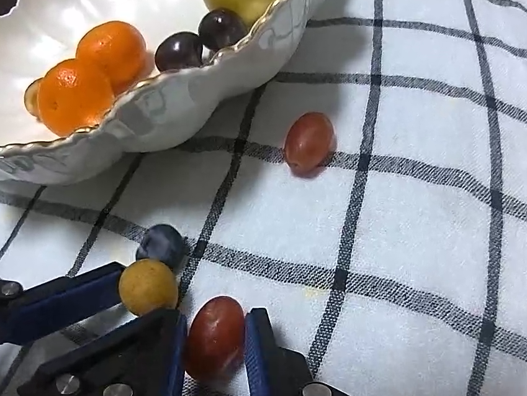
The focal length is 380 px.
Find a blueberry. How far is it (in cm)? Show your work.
Position in the image: (161, 243)
Endpoints: (141, 239), (186, 251)
Apparent span = √((186 - 141)² + (251 - 239)²) = 47 px
Physical span ≈ 1.9 cm
Depth = focal length · physical span / apparent span = 380 · 1.9 / 47 = 15.4 cm
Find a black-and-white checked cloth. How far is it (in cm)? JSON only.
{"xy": [458, 224], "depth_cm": 12.2}
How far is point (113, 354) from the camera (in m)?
0.10
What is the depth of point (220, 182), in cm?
17.3
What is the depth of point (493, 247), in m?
0.11
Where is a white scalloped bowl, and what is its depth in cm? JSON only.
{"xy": [148, 100], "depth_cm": 11.8}
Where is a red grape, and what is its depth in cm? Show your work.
Position in the image: (309, 140)
Endpoints: (289, 130), (329, 158)
Apparent span = √((329 - 289)² + (158 - 130)²) = 49 px
Physical span ≈ 2.1 cm
Depth = focal length · physical span / apparent span = 380 · 2.1 / 49 = 16.3 cm
